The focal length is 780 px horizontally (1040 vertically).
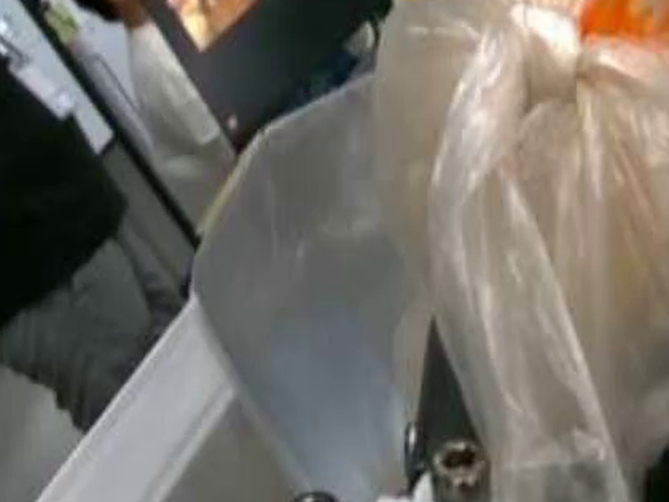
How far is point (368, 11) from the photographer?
1276mm

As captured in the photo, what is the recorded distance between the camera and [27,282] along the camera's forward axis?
165.1cm

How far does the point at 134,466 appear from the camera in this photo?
0.941 ft

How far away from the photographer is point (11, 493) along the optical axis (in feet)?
8.717

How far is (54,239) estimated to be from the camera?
1.659 m

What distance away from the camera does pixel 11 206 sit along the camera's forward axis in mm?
1614

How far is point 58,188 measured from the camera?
1675mm
